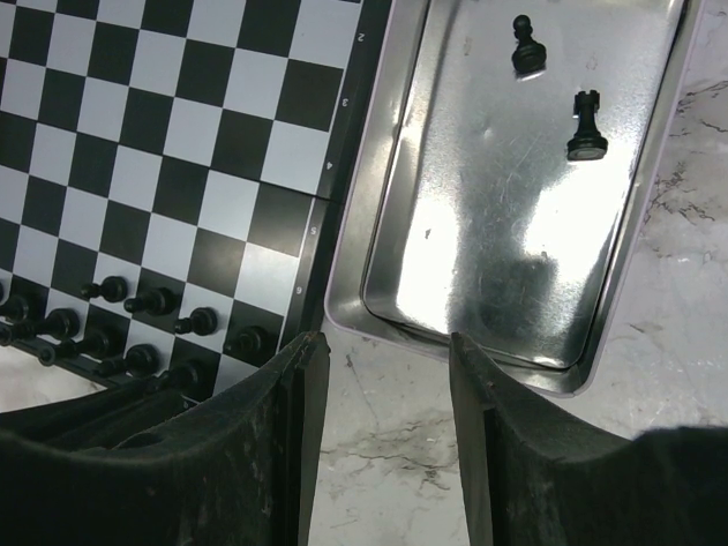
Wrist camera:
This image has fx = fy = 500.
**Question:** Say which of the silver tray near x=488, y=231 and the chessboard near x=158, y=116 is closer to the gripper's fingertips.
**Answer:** the silver tray

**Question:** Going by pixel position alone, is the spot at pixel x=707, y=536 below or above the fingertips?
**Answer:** below

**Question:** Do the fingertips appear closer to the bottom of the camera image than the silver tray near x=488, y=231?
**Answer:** yes

